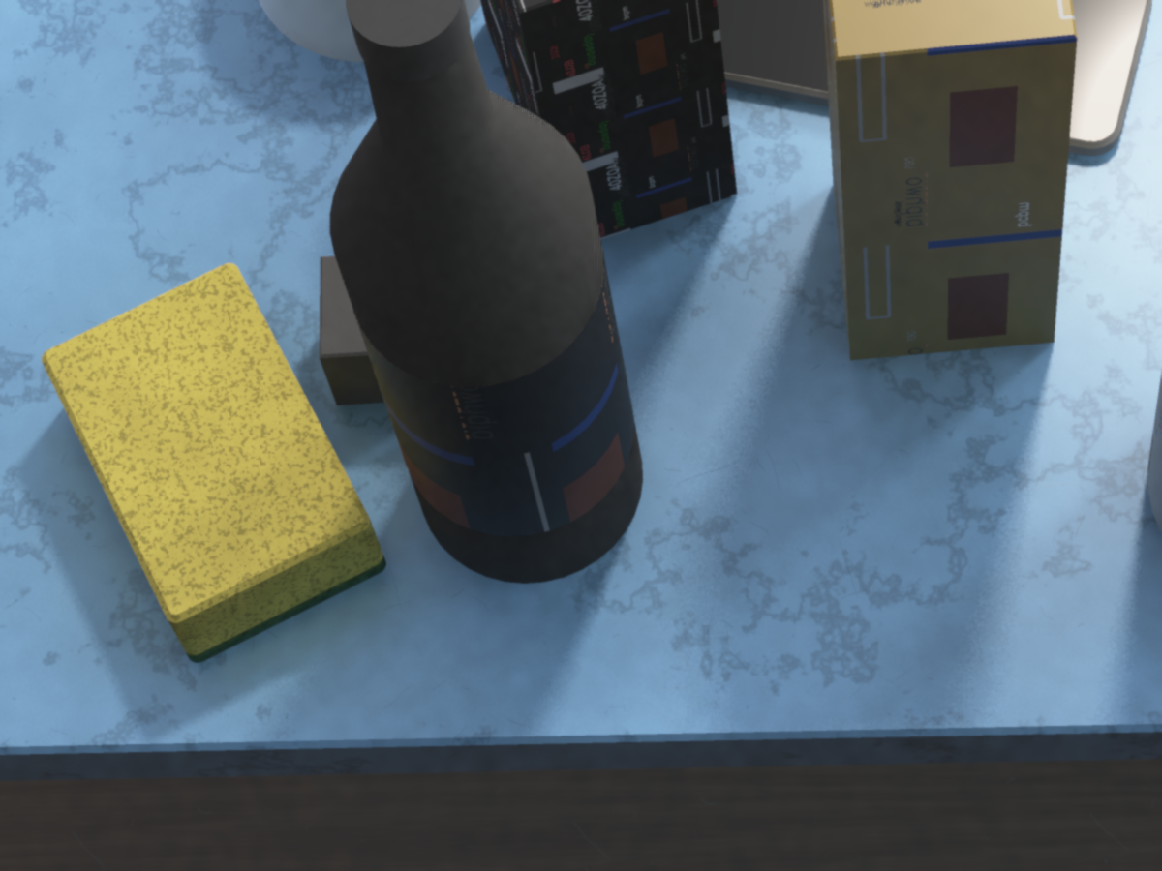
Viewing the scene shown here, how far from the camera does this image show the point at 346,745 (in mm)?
1093

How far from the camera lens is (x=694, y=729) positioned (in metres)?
1.082

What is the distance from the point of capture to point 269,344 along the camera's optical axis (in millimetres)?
1112

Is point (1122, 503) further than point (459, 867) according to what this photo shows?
No

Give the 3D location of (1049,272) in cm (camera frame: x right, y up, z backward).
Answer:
(15.1, 5.3, -108.1)

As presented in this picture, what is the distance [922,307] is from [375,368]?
0.650 feet

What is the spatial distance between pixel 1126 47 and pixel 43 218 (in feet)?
1.266

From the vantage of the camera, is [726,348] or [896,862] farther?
[896,862]

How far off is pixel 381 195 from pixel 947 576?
27.3cm

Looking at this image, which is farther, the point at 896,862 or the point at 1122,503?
the point at 896,862

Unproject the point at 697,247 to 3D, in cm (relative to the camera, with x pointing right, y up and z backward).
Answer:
(4.0, 6.5, -115.6)

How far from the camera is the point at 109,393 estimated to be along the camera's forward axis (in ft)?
3.642

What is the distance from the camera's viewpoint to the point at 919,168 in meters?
1.015

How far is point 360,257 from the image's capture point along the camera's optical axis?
0.941m

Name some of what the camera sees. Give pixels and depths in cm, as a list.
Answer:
- box (949, 169): 101.7 cm
- bottle (484, 305): 93.6 cm

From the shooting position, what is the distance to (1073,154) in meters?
1.158

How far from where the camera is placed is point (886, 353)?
3.702 feet

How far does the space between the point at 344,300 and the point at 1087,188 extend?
10.20 inches
